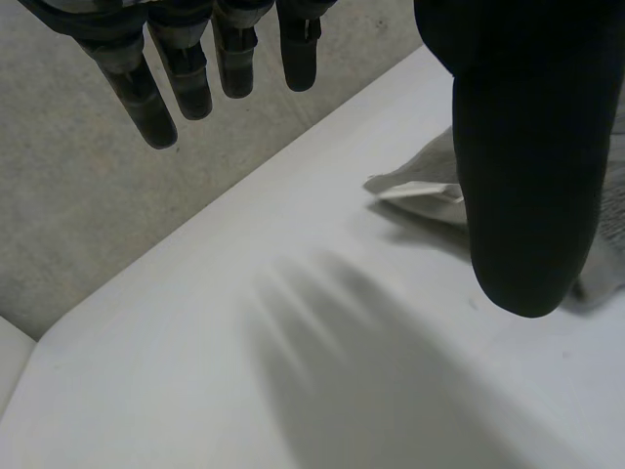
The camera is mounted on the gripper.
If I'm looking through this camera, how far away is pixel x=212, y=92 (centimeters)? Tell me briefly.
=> 60 centimeters from the camera.
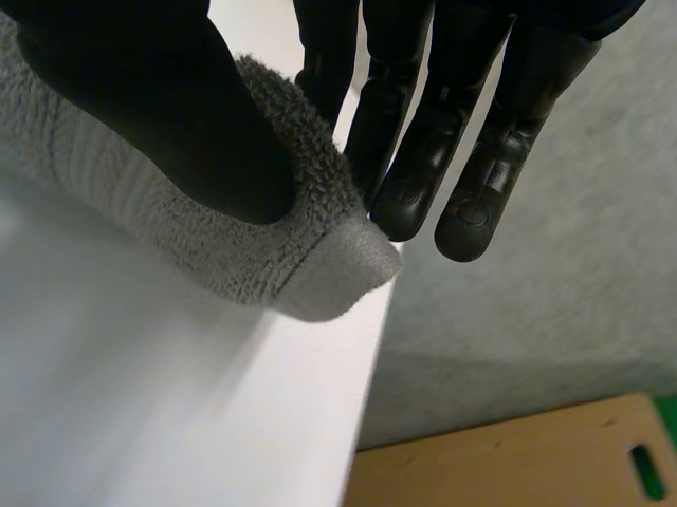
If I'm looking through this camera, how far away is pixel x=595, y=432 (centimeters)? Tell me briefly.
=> 78 centimeters from the camera.
